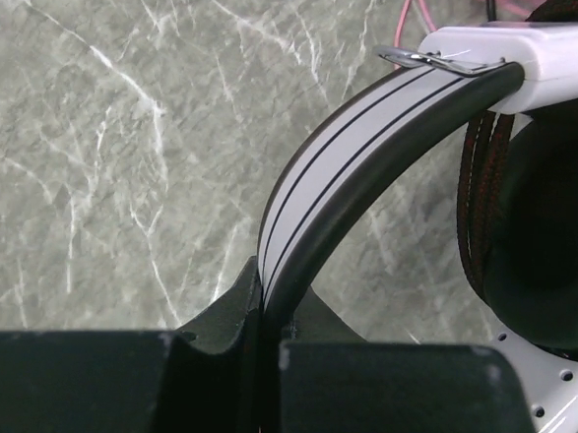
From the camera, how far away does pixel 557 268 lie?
0.430 ft

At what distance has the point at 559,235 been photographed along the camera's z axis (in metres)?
0.131

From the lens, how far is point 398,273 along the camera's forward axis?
30.9 centimetres

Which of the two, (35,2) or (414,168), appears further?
(35,2)

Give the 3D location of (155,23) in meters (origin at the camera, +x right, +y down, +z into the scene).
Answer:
(-0.126, -0.182, 0.365)

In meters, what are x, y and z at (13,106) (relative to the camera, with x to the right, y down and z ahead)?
(-0.259, -0.103, 0.366)

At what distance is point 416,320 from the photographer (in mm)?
302

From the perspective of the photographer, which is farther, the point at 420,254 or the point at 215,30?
the point at 215,30

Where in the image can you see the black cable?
[473,209]

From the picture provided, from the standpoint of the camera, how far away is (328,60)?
1.124ft

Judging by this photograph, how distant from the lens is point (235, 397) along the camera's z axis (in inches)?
2.12

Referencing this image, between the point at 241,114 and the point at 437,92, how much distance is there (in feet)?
0.895

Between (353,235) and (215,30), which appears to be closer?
(353,235)

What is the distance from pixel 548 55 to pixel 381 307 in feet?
0.816

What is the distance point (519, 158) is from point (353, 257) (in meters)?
0.179

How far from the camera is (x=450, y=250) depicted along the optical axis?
30.7 centimetres

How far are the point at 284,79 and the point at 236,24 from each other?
0.072 meters

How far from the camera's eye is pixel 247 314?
3.53 inches
